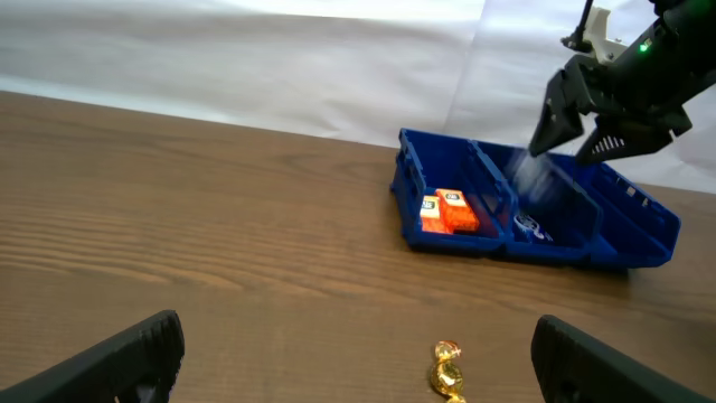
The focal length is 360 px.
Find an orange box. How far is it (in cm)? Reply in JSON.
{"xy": [459, 217], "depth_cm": 39.8}
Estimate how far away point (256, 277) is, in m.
0.325
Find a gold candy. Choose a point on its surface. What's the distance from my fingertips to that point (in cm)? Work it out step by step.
Where the fingertips would meet: pixel (351, 336), depth: about 9.6 cm
Gold candy: pixel (445, 374), depth: about 26.1 cm
Forward = object depth - fingertip depth = 26.1 - 9.6 = 16.5 cm
Right of the fingertips: about 6.9 cm
Down from the fingertips: about 8.8 cm
Distance = sqrt(forward^2 + right^2 + down^2) = sqrt(16.5^2 + 6.9^2 + 8.8^2) = 19.9 cm
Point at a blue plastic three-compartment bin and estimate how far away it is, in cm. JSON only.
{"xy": [612, 228], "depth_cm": 46.3}
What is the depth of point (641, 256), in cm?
40.0
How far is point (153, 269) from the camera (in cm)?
31.2
